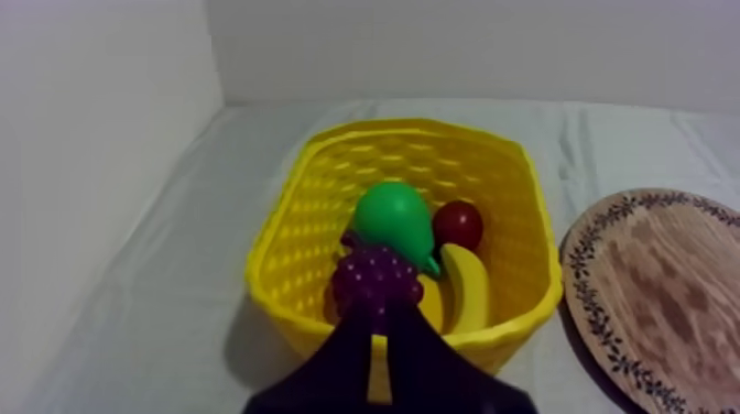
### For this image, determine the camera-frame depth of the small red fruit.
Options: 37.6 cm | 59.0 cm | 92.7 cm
37.6 cm

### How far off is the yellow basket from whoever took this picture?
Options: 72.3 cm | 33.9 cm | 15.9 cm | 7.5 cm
33.9 cm

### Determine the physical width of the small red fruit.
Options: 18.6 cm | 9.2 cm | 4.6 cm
4.6 cm

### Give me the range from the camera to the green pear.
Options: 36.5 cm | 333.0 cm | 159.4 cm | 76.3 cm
36.5 cm

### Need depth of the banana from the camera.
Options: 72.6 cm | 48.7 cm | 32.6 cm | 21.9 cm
32.6 cm

